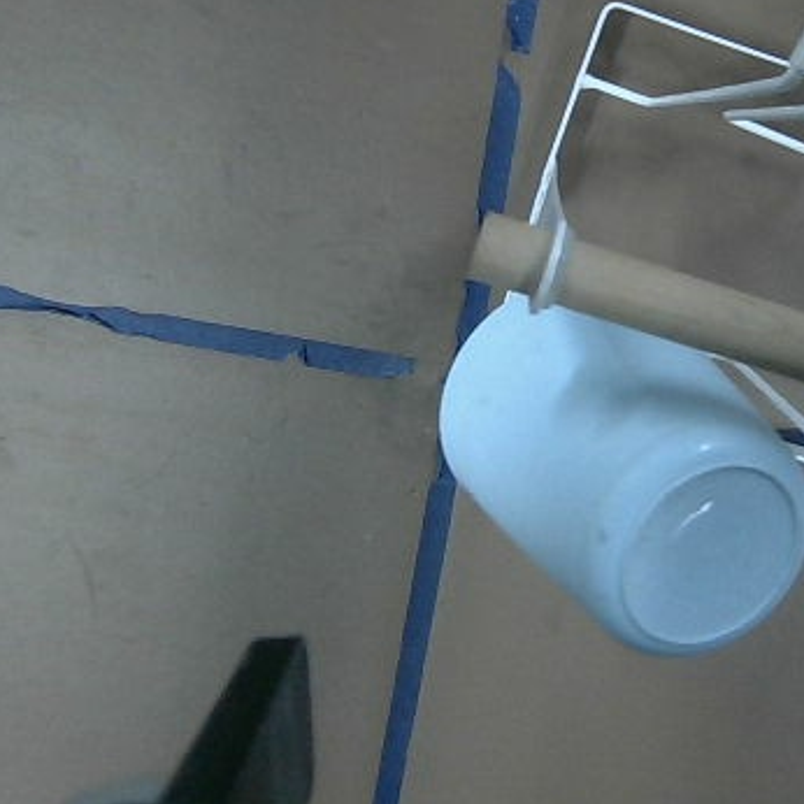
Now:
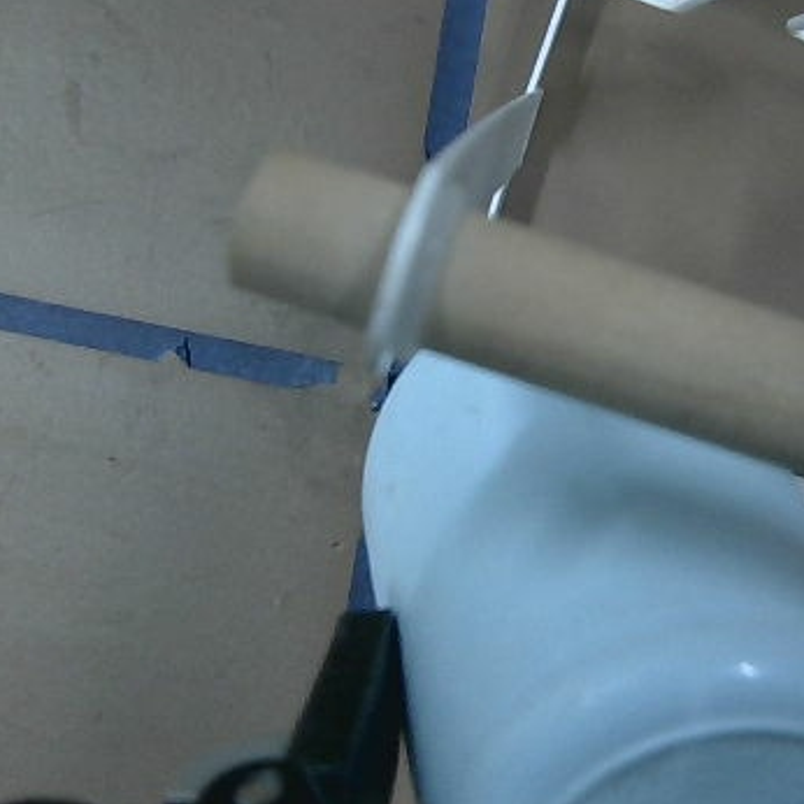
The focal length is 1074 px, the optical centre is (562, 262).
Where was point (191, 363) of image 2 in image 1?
[308, 362]
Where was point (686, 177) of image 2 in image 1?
[659, 221]
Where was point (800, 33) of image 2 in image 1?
[733, 120]
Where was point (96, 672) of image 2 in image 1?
[232, 597]
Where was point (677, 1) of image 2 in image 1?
[650, 100]
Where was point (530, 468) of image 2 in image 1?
[587, 385]
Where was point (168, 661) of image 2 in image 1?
[287, 585]
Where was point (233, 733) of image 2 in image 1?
[335, 639]
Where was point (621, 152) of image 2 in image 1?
[614, 204]
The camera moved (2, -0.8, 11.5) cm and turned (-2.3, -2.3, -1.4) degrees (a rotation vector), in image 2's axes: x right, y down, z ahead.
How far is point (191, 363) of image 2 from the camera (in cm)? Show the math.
In image 1: (308, 362)
Lens distortion: small
With the camera's turn undone = (308, 362) rotated by (2.3, 2.3, 1.4) degrees = (352, 312)
Disparity in x = 352 − 191 = 161 px
Pixels from centre = 352 − 562 = -210 px
Depth = (focal length × move right − pixels from centre × move ahead) / disparity = (1074 × 2 − (-210) × 11.5) / 161 = (2148 − (-2415)) / 161 = 4563 / 161 = 28.3 cm
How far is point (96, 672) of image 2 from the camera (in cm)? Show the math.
In image 1: (232, 597)
Lens distortion: small
With the camera's turn undone = (232, 597) rotated by (2.3, 2.3, 1.4) degrees = (275, 539)
Disparity in x = 275 − 96 = 179 px
Pixels from centre = 275 − 562 = -287 px
Depth = (focal length × move right − pixels from centre × move ahead) / disparity = (1074 × 2 − (-287) × 11.5) / 179 = (2148 − (-3300.5)) / 179 = 5448.5 / 179 = 30.4 cm
